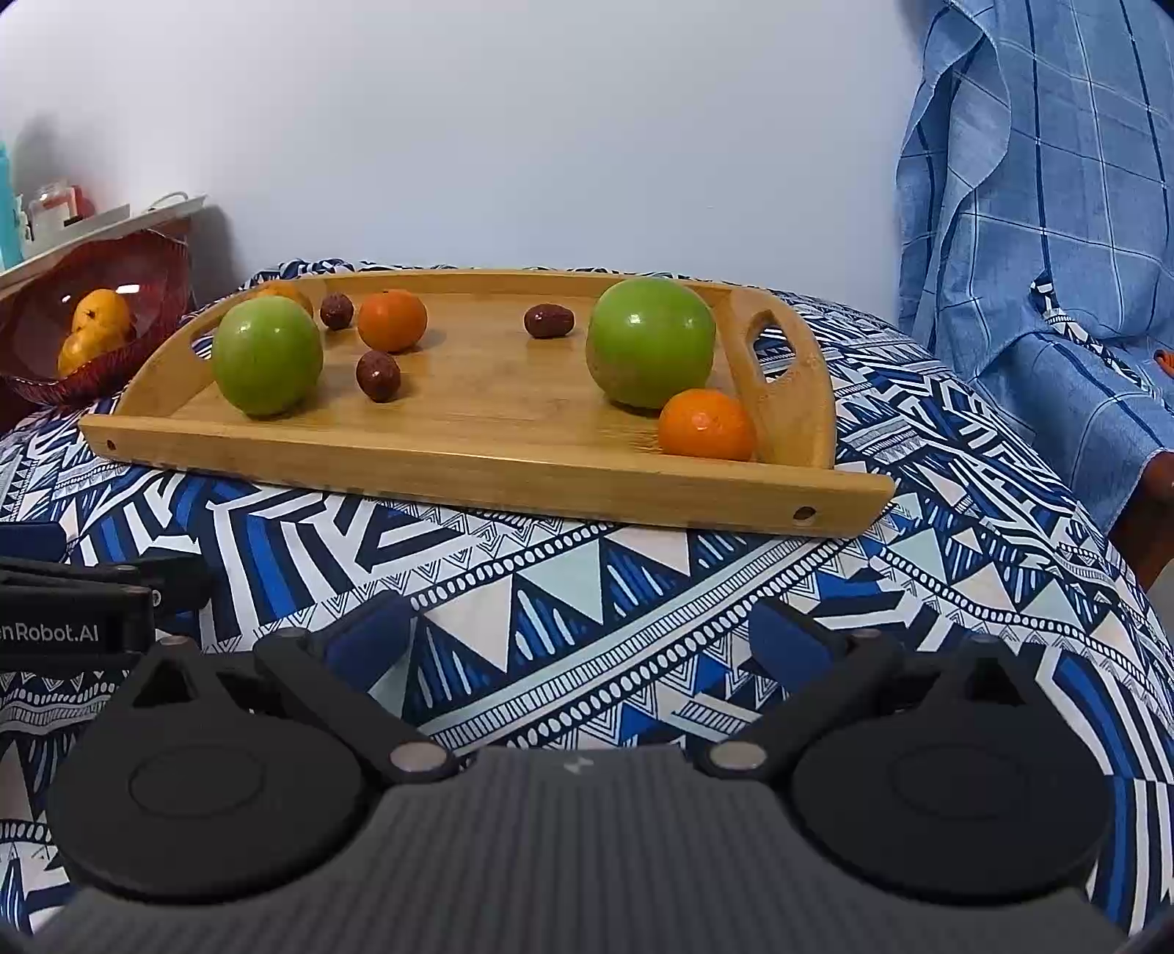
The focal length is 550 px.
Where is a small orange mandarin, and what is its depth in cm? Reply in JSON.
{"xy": [703, 422], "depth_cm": 18.4}
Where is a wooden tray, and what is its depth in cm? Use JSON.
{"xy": [499, 419], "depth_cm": 23.7}
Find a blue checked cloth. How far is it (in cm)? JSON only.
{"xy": [1009, 249], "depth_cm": 42.4}
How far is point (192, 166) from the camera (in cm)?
56.8
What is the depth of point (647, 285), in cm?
22.2
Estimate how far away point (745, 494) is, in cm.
17.5
